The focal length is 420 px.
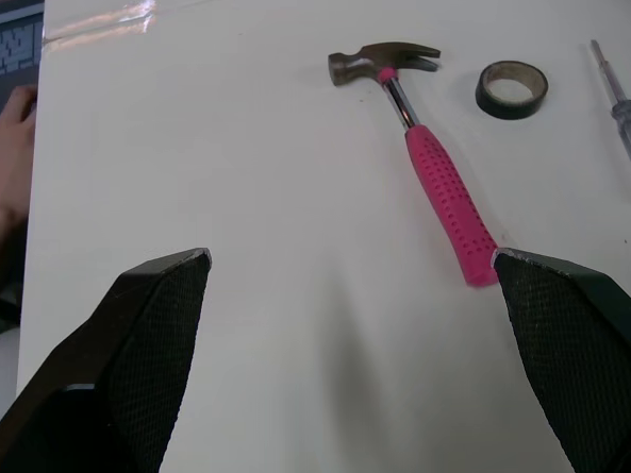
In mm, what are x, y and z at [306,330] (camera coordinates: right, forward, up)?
(-4, 205, -45)

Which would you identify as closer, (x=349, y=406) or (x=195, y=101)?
(x=349, y=406)

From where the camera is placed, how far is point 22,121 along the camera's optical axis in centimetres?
39.8

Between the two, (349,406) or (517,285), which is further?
(349,406)

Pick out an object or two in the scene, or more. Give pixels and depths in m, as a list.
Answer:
- pink-handled hammer (420, 136): 0.238 m
- black tape roll (512, 88): 0.266 m

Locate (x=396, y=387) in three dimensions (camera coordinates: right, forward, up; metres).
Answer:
(0.036, 0.190, -0.068)

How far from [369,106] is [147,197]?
149mm

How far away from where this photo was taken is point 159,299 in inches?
2.80

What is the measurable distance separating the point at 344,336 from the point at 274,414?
4.7 centimetres

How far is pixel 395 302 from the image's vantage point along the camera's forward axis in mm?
209

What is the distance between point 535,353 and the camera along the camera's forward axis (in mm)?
84

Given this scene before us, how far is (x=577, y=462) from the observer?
70 mm

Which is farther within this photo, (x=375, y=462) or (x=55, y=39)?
(x=55, y=39)

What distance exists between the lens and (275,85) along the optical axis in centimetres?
28.5

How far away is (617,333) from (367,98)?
0.233 m

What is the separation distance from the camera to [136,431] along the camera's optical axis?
0.062 metres

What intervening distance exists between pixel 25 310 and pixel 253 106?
18.0 cm

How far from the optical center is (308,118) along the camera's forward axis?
0.268m
